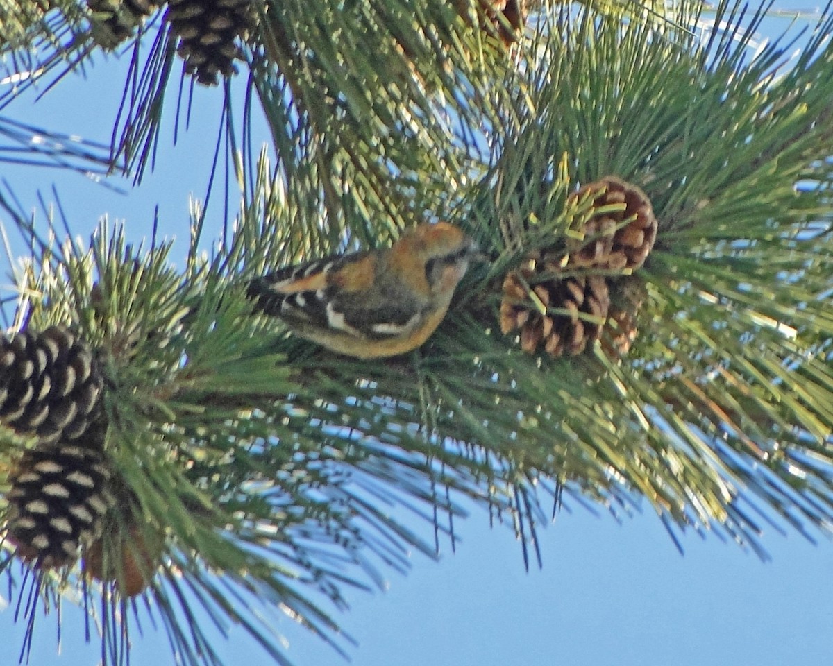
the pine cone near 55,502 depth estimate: 94.3 centimeters.
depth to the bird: 118.9 centimeters.
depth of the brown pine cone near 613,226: 93.0 centimeters.
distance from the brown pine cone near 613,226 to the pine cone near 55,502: 36.1 centimeters.
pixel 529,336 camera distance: 97.1 centimeters.
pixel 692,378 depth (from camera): 98.2 centimeters.
